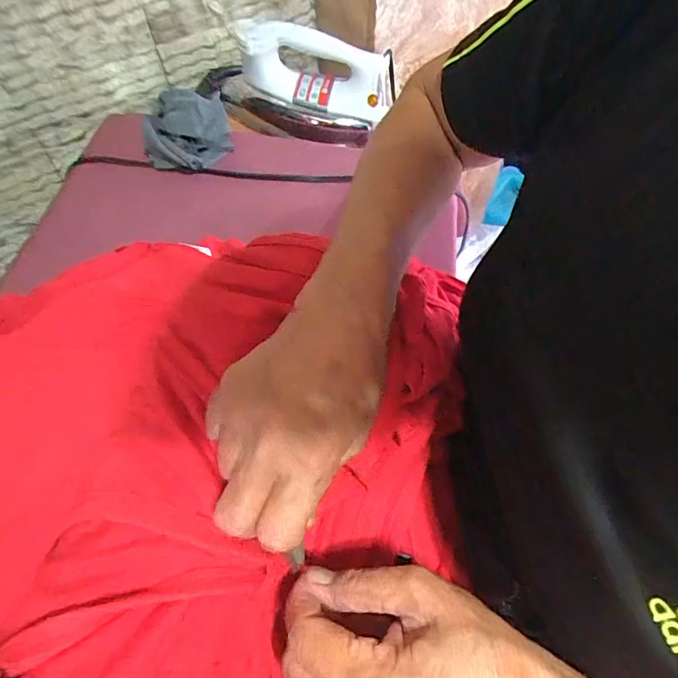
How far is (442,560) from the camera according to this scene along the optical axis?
0.318 meters

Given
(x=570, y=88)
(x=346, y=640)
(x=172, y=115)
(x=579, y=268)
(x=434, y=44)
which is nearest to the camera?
(x=346, y=640)

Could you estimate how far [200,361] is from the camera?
27.5 cm

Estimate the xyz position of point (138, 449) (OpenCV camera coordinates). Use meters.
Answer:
(-0.113, 0.063, 0.257)

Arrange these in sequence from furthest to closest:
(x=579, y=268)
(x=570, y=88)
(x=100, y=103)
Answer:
(x=100, y=103) > (x=579, y=268) > (x=570, y=88)

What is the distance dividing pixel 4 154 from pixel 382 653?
29.39 inches

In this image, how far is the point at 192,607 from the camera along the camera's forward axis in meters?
0.221

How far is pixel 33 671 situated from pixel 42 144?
2.205ft

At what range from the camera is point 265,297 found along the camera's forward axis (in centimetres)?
29.4

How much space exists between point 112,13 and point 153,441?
1.943ft

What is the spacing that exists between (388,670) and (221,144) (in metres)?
0.541

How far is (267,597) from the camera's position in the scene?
0.777ft

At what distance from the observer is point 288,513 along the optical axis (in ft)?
0.685

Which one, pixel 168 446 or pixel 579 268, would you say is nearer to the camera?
pixel 168 446

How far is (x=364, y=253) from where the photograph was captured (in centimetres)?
26.3

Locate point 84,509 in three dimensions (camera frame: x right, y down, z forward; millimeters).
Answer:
(-138, 93, 247)

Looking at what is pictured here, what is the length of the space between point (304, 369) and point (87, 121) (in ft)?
2.100

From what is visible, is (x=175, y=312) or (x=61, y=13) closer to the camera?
(x=175, y=312)

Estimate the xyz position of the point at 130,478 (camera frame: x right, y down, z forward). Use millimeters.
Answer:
(-115, 77, 250)

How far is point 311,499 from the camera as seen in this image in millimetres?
210

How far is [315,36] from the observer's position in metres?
0.563

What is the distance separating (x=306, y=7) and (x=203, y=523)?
770 mm

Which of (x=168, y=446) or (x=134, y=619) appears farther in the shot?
(x=168, y=446)
